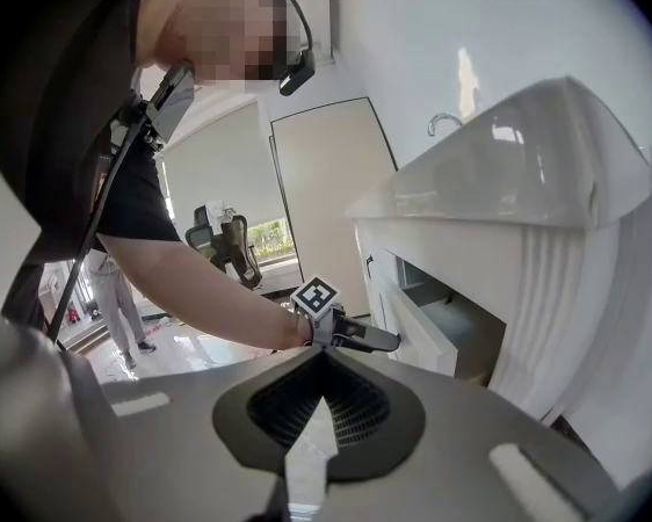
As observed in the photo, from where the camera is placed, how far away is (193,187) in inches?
79.55

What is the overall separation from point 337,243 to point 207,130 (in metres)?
2.48

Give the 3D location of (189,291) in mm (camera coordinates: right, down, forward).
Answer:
(-197, 45, 215)

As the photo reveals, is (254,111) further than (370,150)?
Yes

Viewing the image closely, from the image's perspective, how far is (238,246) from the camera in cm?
147.7

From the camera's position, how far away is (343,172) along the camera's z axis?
126.2 cm

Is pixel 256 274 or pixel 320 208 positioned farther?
pixel 256 274

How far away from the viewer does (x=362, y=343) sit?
0.848 ft

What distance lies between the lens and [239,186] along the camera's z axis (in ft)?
6.59

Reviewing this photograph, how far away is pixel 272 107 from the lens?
1588mm

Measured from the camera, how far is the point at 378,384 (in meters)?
0.07

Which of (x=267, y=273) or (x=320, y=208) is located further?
(x=267, y=273)

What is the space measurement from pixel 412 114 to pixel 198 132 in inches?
107.03

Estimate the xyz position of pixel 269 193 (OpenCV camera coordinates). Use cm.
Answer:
(-69.3, -83.6, 202.8)

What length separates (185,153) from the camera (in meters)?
1.91

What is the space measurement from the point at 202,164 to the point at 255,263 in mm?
1706

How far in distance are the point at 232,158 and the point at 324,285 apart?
8.029 ft
